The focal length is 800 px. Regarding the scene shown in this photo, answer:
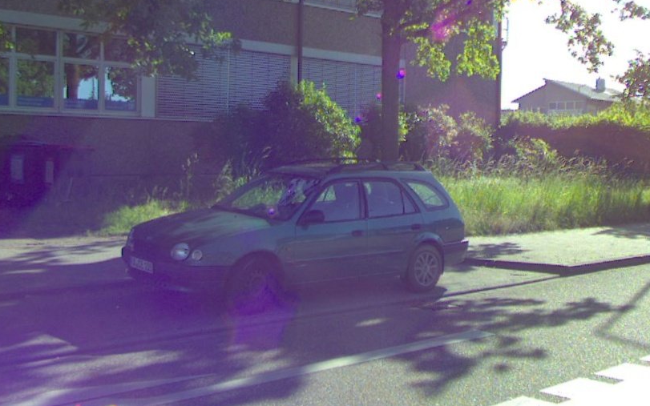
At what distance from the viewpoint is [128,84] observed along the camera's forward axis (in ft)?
75.2

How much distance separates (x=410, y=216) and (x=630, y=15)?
31.8 feet

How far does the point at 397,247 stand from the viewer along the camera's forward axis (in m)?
9.08

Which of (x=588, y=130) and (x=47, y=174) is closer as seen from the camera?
(x=47, y=174)

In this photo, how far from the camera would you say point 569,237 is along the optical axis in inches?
559

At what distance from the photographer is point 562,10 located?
18.6 meters

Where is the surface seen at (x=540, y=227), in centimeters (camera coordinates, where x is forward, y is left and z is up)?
(1574, -421, -45)

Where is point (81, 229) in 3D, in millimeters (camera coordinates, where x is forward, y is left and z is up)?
(12255, 3772, -394)

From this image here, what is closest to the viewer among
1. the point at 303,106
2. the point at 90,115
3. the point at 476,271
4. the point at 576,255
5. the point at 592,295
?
the point at 592,295

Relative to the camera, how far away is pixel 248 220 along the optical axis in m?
7.90

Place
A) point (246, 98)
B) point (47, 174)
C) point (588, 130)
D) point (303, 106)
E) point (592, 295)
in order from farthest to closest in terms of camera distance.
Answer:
point (588, 130), point (246, 98), point (303, 106), point (47, 174), point (592, 295)

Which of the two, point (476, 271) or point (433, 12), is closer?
point (476, 271)

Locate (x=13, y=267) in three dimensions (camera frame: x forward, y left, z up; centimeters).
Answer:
(910, 357, -71)

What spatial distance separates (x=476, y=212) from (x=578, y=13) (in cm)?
614

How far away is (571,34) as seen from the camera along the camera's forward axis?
1901 centimetres

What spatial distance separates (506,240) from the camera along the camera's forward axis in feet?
43.8

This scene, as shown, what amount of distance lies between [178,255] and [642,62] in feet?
67.7

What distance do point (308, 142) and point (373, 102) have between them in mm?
5669

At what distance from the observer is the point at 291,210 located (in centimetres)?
834

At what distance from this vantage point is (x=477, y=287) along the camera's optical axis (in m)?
9.75

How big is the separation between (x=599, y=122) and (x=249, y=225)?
23.5 meters

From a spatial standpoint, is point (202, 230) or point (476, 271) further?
point (476, 271)

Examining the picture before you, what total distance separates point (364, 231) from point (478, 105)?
23.9m
